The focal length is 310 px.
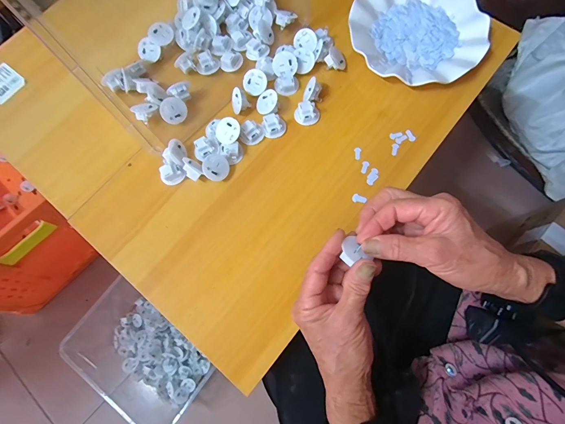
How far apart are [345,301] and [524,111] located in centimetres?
82.3

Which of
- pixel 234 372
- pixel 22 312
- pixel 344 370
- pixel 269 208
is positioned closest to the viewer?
pixel 344 370

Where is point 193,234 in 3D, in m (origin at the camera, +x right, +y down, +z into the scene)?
(-0.108, 0.027, 0.378)

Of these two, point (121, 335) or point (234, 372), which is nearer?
point (234, 372)

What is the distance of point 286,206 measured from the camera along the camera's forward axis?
0.378 meters

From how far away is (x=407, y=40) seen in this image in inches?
17.42

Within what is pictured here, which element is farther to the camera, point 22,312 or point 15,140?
point 22,312

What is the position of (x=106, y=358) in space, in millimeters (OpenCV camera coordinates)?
(-418, 348, 744)

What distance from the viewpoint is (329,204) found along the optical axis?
378 mm

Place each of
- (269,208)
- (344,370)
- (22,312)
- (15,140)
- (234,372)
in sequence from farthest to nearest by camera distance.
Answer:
(22,312)
(15,140)
(269,208)
(234,372)
(344,370)

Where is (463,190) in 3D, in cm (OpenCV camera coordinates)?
(53.2, -6.3, 92.0)

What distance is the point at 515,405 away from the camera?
0.918ft

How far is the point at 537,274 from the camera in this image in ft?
0.864

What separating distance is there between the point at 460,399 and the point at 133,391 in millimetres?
691

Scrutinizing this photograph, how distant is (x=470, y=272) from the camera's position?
25.8 centimetres

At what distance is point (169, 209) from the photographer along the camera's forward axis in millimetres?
388

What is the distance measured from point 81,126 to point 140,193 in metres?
0.151

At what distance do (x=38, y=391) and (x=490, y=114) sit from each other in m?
1.460

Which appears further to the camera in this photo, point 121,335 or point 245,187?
point 121,335

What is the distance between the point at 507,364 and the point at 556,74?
0.754m

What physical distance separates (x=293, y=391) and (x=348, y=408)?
0.355ft

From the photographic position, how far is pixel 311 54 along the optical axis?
0.420m

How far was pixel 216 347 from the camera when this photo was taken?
1.107 ft
